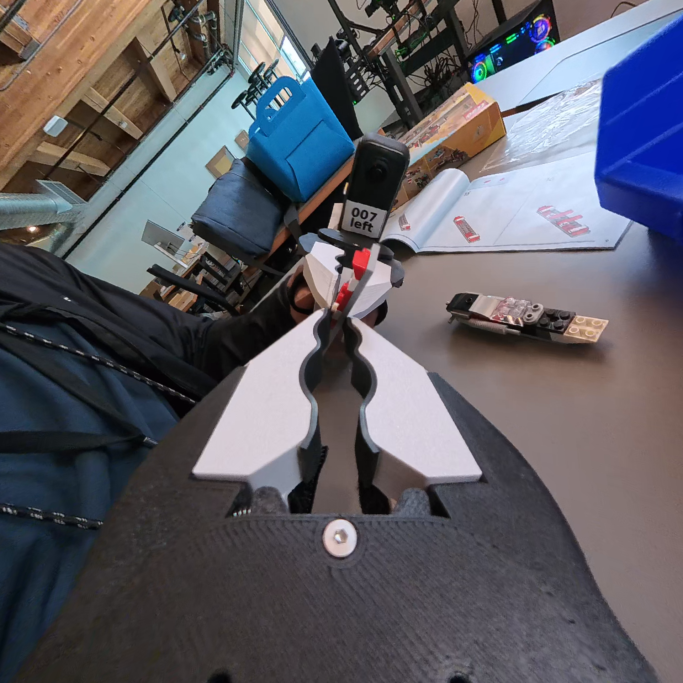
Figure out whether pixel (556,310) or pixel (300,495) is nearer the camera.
Pixel (556,310) is closest.
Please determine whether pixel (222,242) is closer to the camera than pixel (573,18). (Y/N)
Y
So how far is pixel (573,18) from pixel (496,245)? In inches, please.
Straight line: 123.9 inches.
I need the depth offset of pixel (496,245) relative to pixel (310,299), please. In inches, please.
1.9 inches farther.
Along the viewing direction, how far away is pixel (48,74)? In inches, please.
About 127.7 inches.
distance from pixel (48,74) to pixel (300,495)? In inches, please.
Roughly 214.5 inches.
